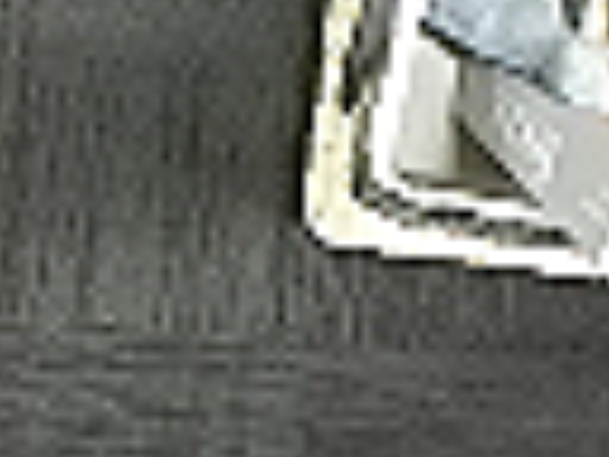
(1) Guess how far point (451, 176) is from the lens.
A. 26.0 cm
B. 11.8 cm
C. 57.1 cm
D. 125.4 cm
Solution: C
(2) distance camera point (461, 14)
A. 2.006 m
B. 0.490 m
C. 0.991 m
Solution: B
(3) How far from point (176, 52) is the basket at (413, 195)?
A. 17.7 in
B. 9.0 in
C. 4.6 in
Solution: B
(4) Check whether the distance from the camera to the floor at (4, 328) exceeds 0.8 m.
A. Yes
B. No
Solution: B
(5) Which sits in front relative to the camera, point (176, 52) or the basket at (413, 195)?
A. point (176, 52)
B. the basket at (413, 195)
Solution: B
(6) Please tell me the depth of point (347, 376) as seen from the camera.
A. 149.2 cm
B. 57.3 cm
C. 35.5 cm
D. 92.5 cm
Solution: B
